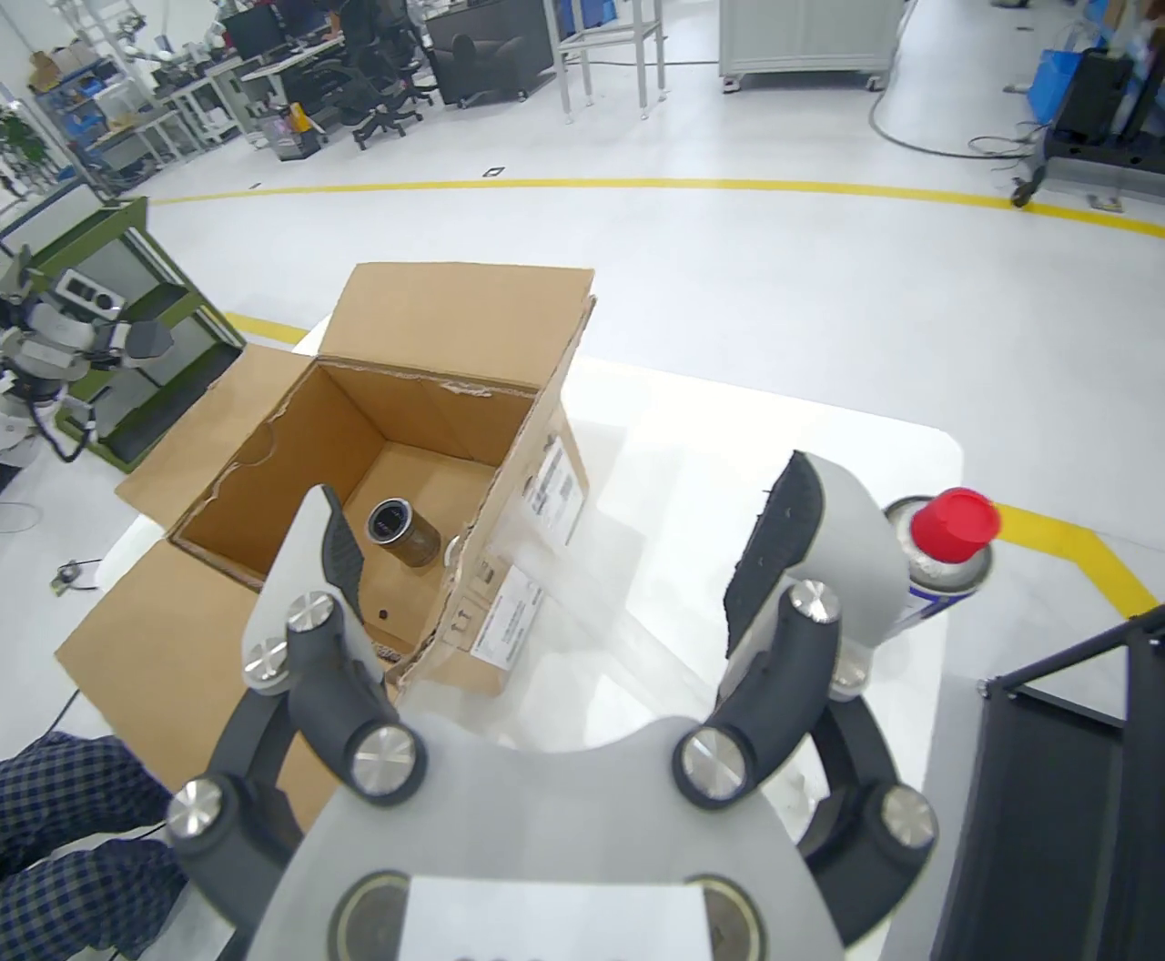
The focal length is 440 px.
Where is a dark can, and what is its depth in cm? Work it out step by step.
Location: (406, 533)
Opposite edges: (375, 507), (431, 561)
Apparent size = √((431 - 375)² + (561 - 507)²) = 78 px
True size ≈ 8.2 cm
Distance from the camera = focal length · true size / apparent size = 440 · 8.2 / 78 = 46.3 cm
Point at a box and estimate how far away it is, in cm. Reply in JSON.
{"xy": [454, 319], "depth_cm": 41.5}
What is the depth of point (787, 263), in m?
1.642
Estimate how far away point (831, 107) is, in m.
2.361
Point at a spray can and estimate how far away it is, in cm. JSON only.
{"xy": [947, 545], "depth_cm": 21.5}
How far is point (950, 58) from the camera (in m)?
2.499
